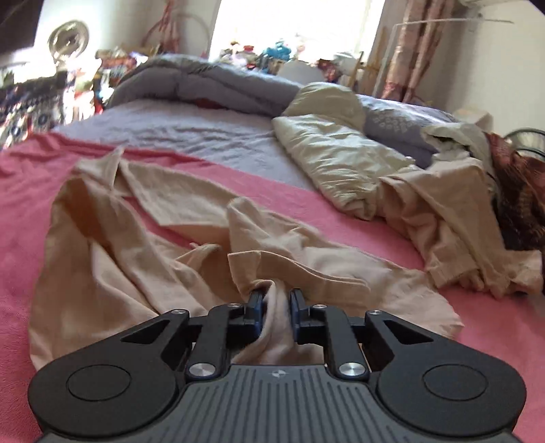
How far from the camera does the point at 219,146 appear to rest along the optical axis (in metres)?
0.52

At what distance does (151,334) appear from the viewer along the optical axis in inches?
2.95

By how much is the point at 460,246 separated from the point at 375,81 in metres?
2.11

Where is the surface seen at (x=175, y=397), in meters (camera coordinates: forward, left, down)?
(0.046, 0.023, 0.037)

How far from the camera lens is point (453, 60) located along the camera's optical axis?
1531 mm

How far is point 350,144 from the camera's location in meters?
0.54

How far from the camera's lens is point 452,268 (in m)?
0.30

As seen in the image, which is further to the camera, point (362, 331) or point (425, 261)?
point (425, 261)

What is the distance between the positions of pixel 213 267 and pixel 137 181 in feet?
0.69

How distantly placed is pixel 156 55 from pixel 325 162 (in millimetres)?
2188

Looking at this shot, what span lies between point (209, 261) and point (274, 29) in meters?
3.17

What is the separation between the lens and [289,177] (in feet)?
1.56

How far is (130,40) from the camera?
157.7 cm

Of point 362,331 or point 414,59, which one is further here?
point 414,59

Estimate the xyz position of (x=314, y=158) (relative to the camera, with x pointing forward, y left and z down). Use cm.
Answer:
(49.5, -7.2, -15.2)

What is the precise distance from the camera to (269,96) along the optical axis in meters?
0.83
